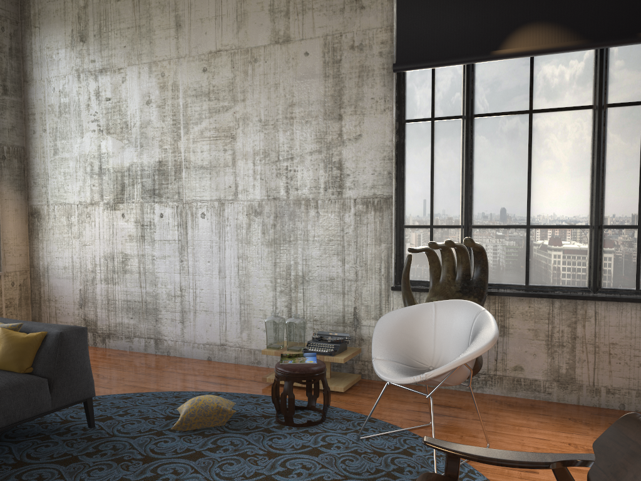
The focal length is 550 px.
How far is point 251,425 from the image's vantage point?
4.41 meters

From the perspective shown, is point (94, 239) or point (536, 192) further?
point (94, 239)

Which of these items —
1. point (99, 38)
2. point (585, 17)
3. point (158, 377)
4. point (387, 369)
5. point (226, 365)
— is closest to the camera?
point (387, 369)

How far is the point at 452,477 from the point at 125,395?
3.53 meters

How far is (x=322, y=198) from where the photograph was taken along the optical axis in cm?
579

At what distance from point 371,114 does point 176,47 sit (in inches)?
101

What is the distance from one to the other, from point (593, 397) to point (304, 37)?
14.5 feet

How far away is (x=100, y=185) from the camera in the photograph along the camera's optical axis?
7028mm

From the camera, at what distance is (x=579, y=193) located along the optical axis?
4.89m

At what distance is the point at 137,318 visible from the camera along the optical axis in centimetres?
691

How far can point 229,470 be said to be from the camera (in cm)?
361

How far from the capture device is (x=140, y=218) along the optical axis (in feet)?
22.3

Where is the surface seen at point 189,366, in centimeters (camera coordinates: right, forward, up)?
(-147, 623, -122)

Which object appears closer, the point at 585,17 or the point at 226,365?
the point at 585,17

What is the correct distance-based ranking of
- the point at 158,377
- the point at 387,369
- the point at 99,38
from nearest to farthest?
1. the point at 387,369
2. the point at 158,377
3. the point at 99,38

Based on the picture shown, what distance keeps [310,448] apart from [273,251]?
258 centimetres

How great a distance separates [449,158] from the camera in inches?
210

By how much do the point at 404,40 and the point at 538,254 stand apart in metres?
2.39

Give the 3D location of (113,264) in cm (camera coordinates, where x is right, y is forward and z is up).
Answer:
(-262, 702, -8)

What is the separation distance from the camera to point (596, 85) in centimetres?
478

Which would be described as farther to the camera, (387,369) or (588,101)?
(588,101)

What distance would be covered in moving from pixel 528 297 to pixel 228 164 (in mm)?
3451

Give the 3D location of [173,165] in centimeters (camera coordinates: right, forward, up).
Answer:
(-173, 654, 109)
